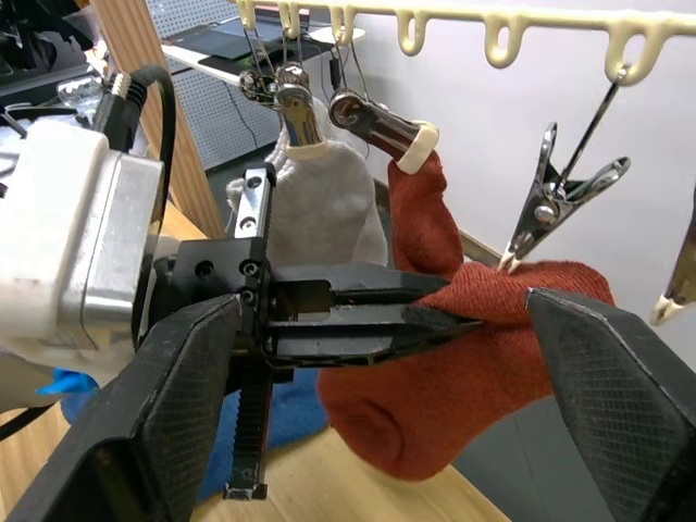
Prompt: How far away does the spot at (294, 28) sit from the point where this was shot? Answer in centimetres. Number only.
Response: 17.2

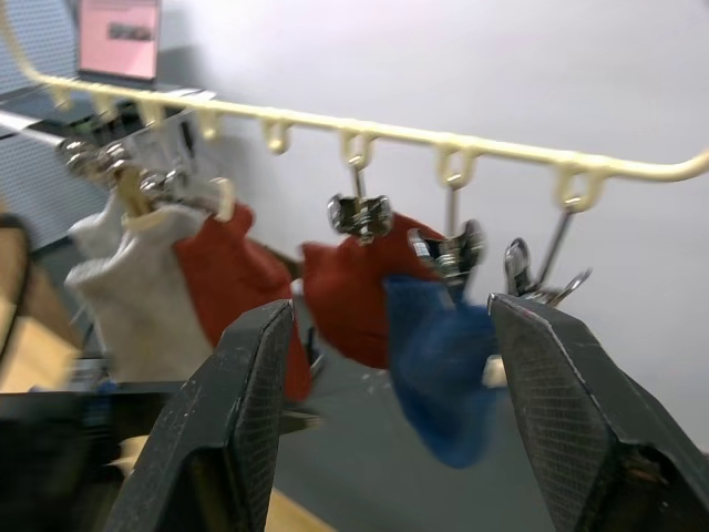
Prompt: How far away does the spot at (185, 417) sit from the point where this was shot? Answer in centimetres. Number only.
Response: 6.5

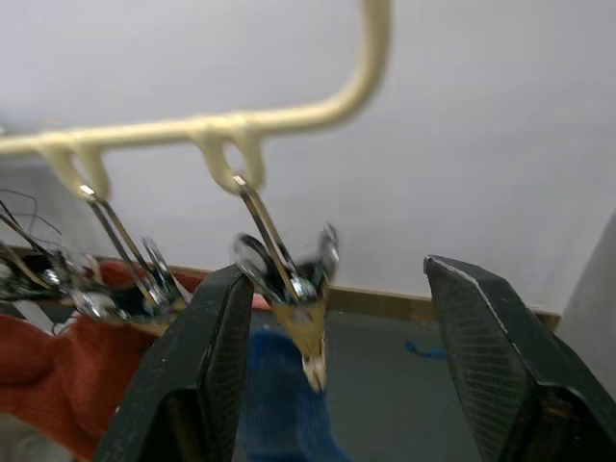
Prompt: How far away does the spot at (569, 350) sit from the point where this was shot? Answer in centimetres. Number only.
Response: 6.5

